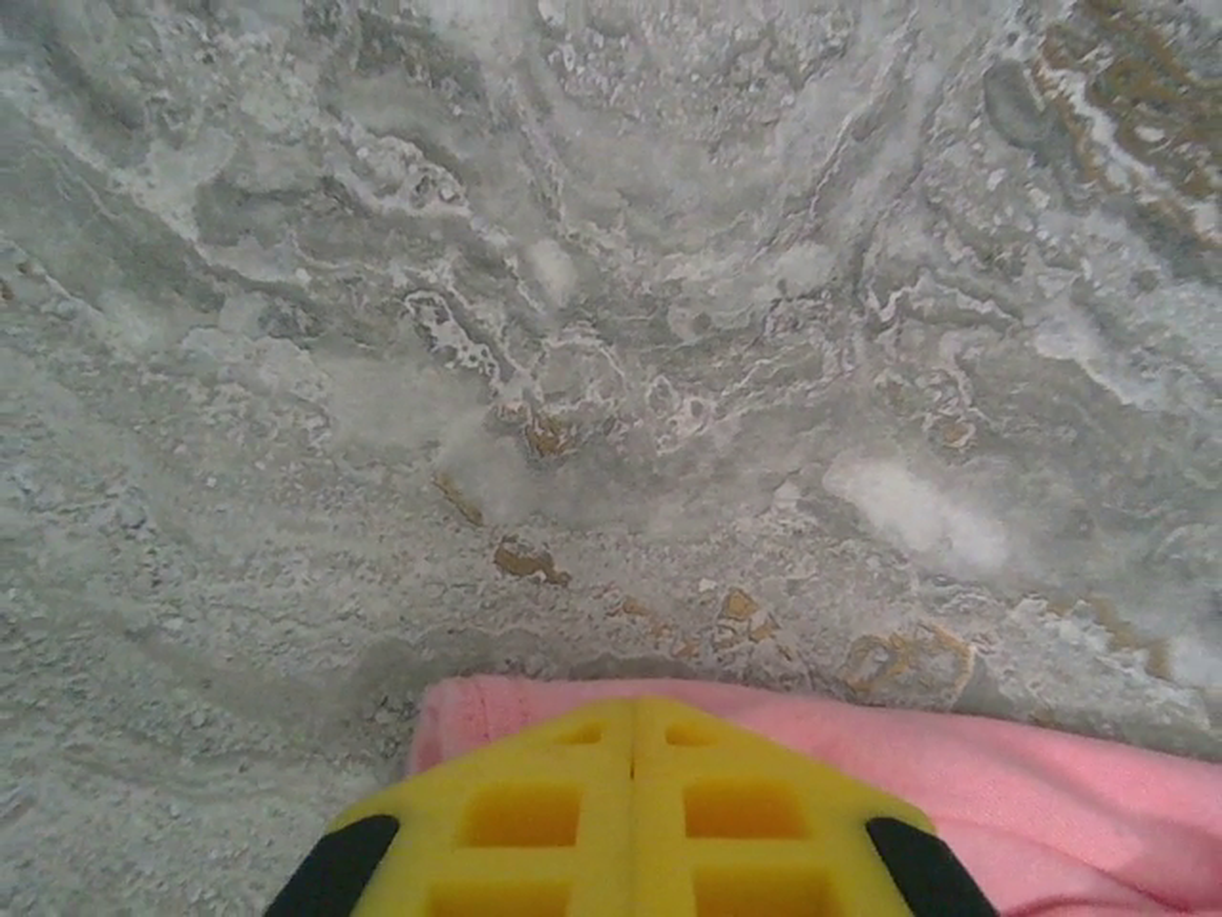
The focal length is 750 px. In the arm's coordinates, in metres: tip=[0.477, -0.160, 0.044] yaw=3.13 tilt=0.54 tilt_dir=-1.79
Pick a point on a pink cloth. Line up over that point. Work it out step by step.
Pink cloth: pixel (1072, 826)
Spot straight below the gripper: (613, 701)
Error right in the image ≈ 0.068 m
Error up in the image ≈ -0.019 m
Image right, in the arm's axes = (cos(yaw), sin(yaw)) = (cos(3.13), sin(3.13)) = (-1.000, 0.012)
Image up, in the arm's axes = (-sin(yaw), cos(yaw)) = (-0.012, -1.000)
Move = error right * image right + error up * image up = 0.068 * (-1.000, 0.012) + (-0.019) * (-0.012, -1.000) = (-0.068, 0.020) m
Goal = tip + move = (0.477, -0.160) + (-0.068, 0.020) = (0.409, -0.140) m
Length of the move = sqrt((-0.068)^2 + 0.020^2) = 0.071 m
Lined up already (within 0.02 m)? 0.071 >= 0.02, so no
